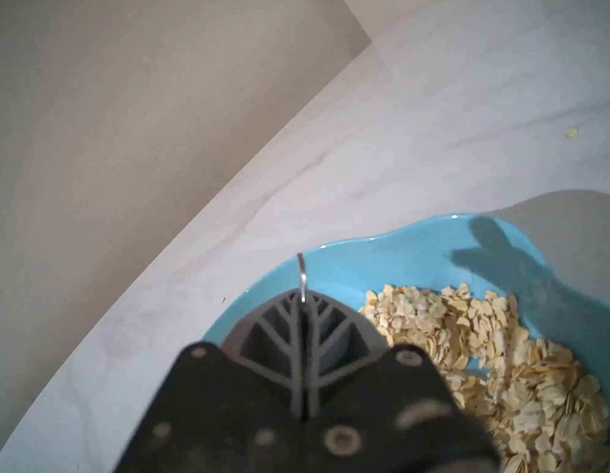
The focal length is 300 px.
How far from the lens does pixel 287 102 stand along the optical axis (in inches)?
35.06

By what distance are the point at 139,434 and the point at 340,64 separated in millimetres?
1077

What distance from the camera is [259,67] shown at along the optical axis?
82.6 centimetres

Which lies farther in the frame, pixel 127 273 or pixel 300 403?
pixel 127 273

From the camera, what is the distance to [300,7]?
32.30 inches

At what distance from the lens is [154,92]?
73.1 centimetres

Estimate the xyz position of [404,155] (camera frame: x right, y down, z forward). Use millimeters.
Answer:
(101, -81, 293)

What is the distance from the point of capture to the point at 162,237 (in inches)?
33.16

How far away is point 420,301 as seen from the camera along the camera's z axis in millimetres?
150

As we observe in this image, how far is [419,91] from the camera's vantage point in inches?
14.61

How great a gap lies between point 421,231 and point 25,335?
1.092 meters

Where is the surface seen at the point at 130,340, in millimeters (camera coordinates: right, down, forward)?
(-277, 168, 456)

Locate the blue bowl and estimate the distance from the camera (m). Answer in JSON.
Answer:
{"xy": [344, 276], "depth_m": 0.186}

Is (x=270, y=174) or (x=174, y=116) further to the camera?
(x=174, y=116)

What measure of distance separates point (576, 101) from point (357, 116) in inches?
12.57

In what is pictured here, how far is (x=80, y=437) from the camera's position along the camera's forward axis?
346mm

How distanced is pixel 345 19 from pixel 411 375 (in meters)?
1.121

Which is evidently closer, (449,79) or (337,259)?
(337,259)
